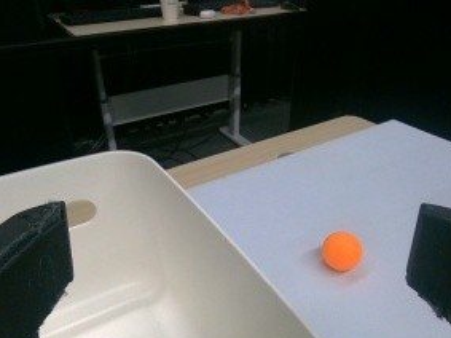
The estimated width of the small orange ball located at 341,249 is 3.9 cm.
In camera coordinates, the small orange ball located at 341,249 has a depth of 35.0 cm.
